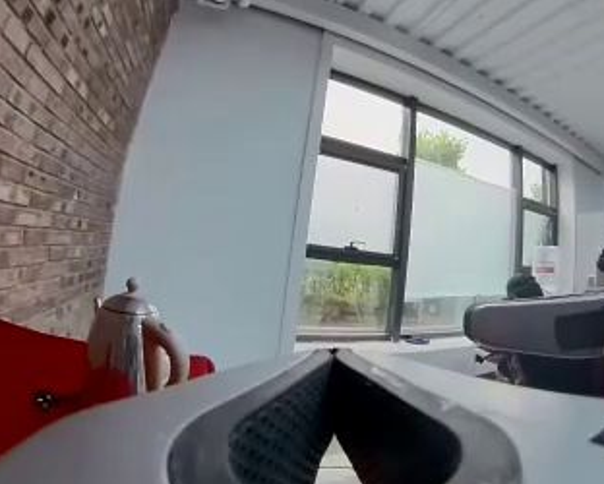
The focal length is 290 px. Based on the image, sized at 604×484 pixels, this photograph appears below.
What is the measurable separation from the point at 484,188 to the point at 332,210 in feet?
5.934

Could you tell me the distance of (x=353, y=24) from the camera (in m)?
1.779

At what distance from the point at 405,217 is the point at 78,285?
2.242 m

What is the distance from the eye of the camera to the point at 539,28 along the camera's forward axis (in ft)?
4.826

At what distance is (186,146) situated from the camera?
1.602 metres

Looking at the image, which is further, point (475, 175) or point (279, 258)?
point (475, 175)

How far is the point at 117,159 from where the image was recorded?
1.347 m

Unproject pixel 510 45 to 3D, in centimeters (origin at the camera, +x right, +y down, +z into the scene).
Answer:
(170.7, -159.7, 174.7)

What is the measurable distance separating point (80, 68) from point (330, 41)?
1.710m

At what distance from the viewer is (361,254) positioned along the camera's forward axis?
2.263m

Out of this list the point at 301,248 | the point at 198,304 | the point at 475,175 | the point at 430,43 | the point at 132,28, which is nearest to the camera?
the point at 132,28

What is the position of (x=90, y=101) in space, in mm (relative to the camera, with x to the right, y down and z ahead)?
(-816, -510, 910)

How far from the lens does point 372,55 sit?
6.409 feet

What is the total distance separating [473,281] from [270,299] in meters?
2.099

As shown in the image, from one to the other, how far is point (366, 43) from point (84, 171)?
2.039 metres

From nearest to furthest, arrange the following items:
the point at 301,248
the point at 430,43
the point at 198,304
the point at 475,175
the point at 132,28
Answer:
the point at 132,28 < the point at 198,304 < the point at 301,248 < the point at 430,43 < the point at 475,175

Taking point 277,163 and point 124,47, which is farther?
point 277,163

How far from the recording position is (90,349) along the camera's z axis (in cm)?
41.3

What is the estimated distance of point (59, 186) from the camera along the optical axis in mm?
855

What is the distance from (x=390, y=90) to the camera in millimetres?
2330

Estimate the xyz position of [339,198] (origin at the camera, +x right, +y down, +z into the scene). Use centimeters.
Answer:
(28.8, -33.3, 220.4)

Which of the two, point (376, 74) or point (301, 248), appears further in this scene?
point (376, 74)

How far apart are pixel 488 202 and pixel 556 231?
4.839 ft
